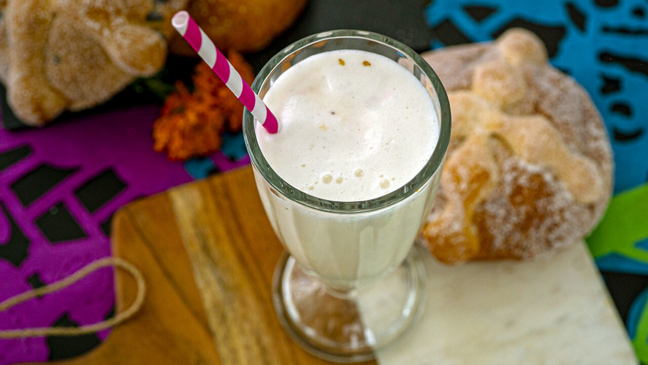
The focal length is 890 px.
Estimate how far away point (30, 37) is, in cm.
49.4
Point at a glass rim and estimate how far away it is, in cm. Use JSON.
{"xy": [348, 205], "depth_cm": 31.6}
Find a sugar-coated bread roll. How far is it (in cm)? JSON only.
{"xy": [516, 154], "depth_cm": 43.6}
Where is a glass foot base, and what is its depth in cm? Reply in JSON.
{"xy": [348, 309], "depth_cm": 45.6}
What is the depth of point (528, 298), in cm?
44.9
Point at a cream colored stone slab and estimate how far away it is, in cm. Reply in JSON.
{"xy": [514, 314], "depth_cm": 44.6}
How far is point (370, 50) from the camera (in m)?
0.353
